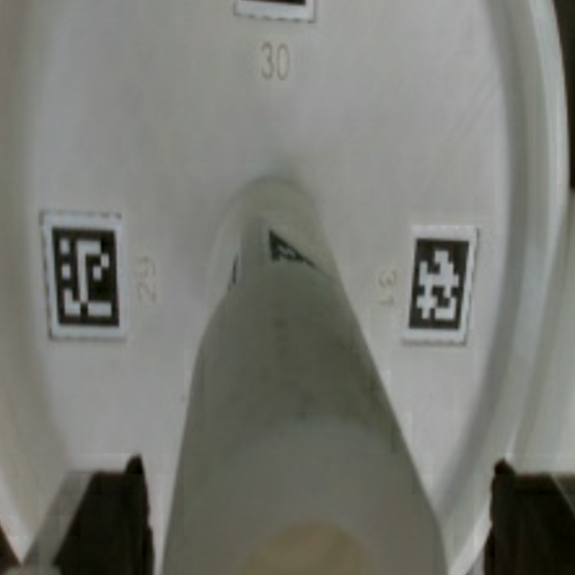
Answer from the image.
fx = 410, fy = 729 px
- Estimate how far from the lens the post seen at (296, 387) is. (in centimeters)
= 6.0
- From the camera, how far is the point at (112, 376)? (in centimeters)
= 14.9
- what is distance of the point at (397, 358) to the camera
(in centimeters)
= 15.8
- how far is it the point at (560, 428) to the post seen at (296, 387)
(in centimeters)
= 13.4
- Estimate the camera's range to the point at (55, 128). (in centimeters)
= 13.2
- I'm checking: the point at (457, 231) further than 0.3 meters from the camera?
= No.
